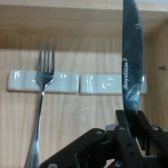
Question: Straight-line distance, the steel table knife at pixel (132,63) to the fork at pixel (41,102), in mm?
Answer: Approx. 212 millimeters

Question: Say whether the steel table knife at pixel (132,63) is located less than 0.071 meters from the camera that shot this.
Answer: No

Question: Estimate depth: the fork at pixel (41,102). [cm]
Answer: Approx. 34.6 centimeters

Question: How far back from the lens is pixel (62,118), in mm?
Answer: Approx. 351 millimeters

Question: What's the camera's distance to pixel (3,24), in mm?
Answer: Approx. 351 millimeters

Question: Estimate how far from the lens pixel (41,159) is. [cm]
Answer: Approx. 33.5 centimeters

